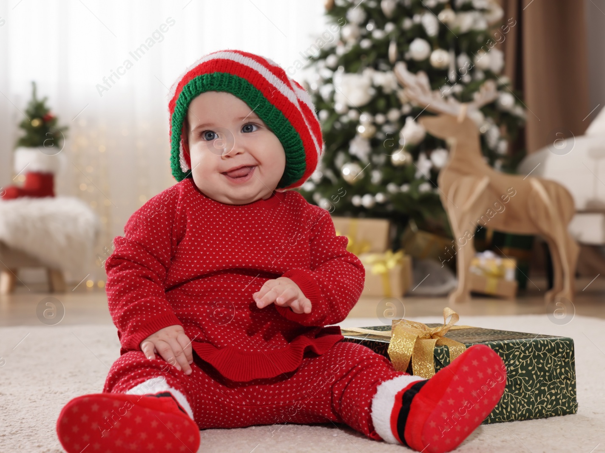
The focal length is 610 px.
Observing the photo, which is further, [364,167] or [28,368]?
[364,167]

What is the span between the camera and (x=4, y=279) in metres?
2.64

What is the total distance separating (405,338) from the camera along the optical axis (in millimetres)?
804

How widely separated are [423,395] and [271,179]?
368 millimetres

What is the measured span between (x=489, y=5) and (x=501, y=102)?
431mm

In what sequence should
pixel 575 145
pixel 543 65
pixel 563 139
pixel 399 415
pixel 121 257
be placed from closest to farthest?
pixel 399 415
pixel 121 257
pixel 575 145
pixel 563 139
pixel 543 65

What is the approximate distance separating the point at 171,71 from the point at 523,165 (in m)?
1.80

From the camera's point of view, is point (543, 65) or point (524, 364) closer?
point (524, 364)

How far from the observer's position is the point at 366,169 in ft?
8.33

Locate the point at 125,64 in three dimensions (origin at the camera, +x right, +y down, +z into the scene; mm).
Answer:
(-894, -819, 3095)

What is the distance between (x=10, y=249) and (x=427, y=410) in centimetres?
235

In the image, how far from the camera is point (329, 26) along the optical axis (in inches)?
114

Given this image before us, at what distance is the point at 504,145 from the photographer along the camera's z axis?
268 cm

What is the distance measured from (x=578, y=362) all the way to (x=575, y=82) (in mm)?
2999

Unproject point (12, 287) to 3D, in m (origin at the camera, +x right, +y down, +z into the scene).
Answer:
(-1.25, 0.26, 2.65)

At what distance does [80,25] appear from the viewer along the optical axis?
9.98 feet

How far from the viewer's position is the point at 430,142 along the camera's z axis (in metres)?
2.63

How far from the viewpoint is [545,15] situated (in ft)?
11.9

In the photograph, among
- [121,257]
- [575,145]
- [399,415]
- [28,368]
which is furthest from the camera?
[575,145]

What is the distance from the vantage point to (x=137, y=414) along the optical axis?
1.87ft

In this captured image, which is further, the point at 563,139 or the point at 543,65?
the point at 543,65

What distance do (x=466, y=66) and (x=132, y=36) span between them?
1636 millimetres

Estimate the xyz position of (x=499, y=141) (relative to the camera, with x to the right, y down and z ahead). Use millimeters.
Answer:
(860, -371, 2665)
